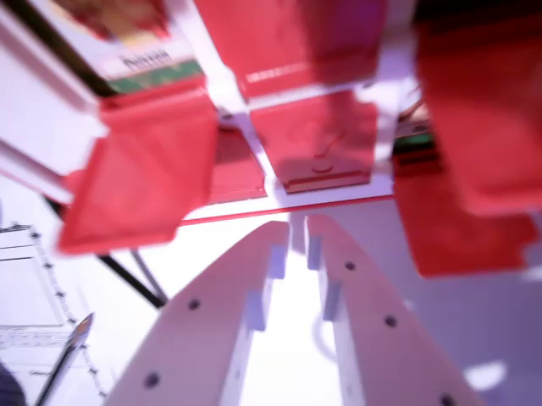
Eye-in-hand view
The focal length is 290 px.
**Question:** depth from camera for the point at (439, 249)
**Answer:** Roughly 6.9 centimetres.

**Question:** Point to a dark rod, then give the depth in cm.
**Answer:** (126, 279), 12.4 centimetres

**Question:** Does the white board located at (254, 148) fall at a range of less than 12 centimetres from the camera? True or false?
**Answer:** True.

